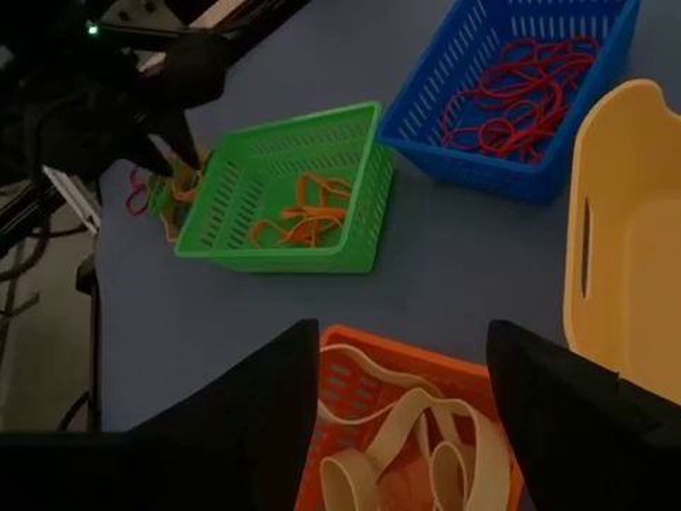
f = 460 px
### To blur out the part of the blue basket at x=485, y=23 for privacy, which half of the image can stay sharp, right or left?
Left.

### If the image were mirrored left to right before planning, on which side, left or right, would the blue basket at x=485, y=23 appear?
Left.

